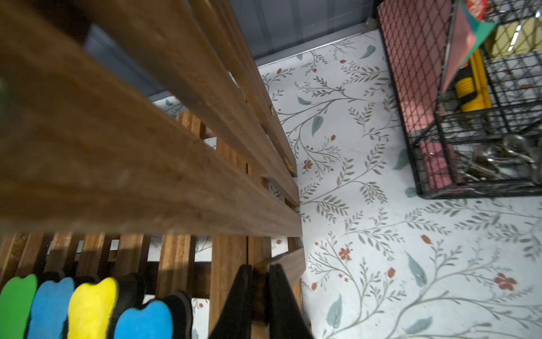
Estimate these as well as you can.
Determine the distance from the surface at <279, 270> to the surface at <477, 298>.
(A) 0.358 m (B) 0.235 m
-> B
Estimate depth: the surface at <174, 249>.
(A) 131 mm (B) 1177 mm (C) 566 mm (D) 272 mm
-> A
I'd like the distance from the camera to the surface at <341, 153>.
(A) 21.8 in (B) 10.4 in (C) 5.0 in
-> B
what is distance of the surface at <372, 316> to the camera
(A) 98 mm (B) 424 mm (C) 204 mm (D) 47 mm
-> C
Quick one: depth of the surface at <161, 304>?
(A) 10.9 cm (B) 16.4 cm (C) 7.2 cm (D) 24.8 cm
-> A
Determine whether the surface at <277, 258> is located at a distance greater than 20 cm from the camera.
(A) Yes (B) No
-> B
